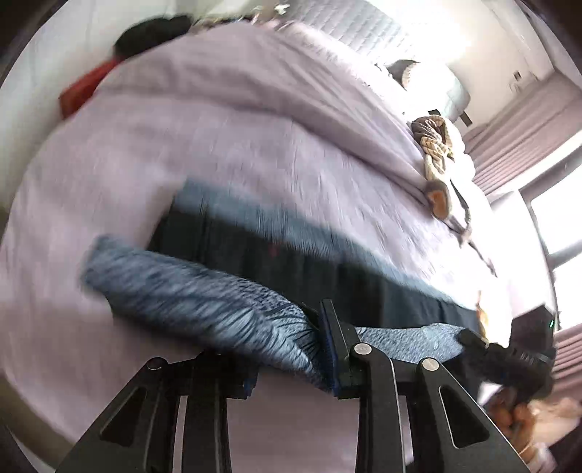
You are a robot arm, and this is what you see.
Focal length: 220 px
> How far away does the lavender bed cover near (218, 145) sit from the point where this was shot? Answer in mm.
260mm
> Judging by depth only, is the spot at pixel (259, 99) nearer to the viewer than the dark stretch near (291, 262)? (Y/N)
N
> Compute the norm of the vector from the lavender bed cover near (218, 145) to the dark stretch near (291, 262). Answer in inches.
7.0in
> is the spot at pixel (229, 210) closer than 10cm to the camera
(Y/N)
N
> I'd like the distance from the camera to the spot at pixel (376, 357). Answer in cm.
7.1cm
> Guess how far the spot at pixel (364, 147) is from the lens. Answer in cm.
38.8cm
